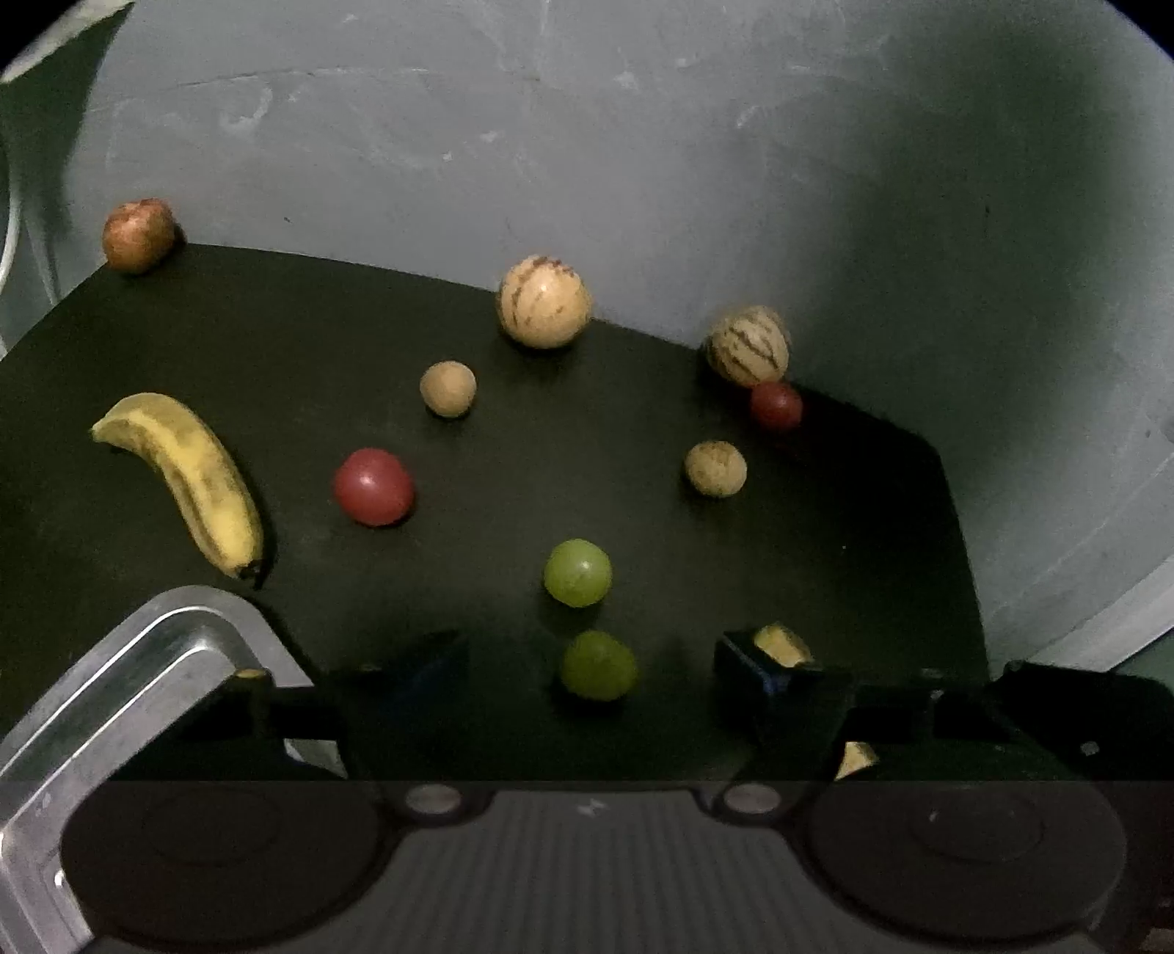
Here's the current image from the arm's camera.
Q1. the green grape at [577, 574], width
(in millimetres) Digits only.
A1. 26

